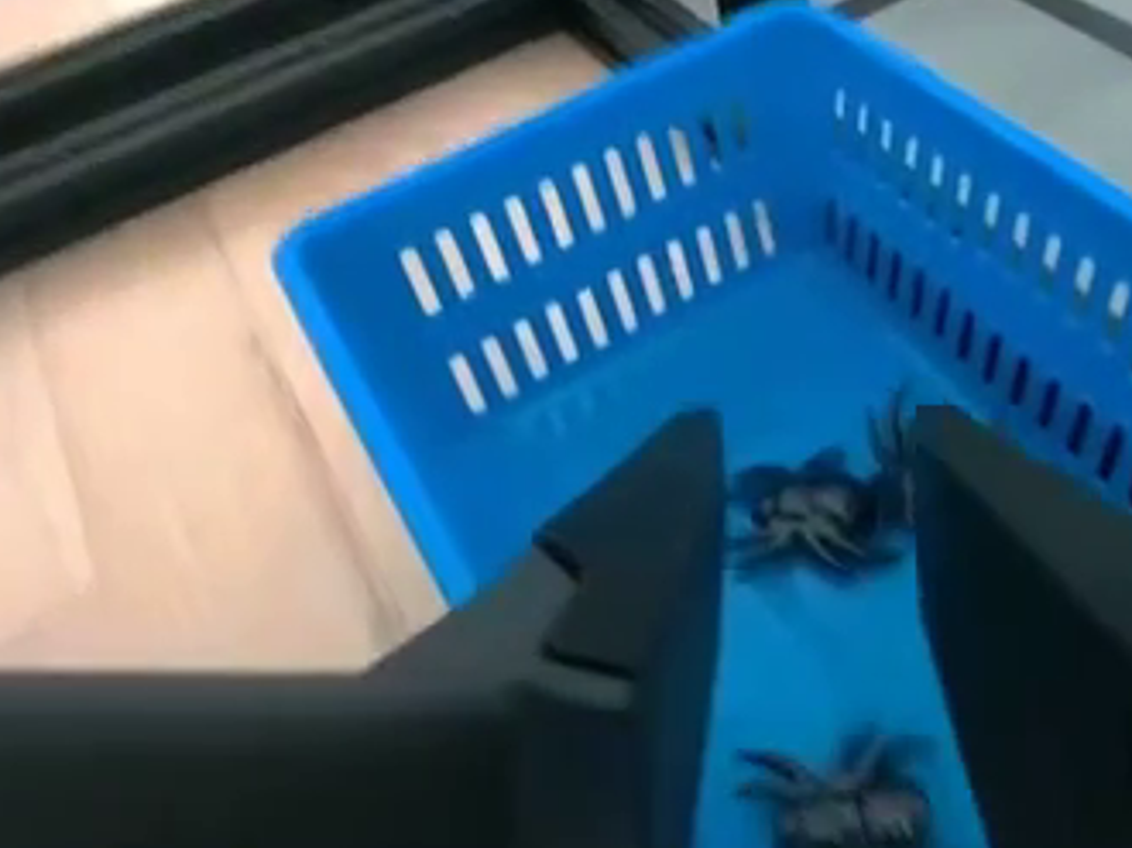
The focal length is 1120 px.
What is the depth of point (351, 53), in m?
0.30
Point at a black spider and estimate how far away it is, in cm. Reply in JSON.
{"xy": [852, 815], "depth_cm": 16.1}
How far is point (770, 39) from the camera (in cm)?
21.5
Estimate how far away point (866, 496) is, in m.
0.20
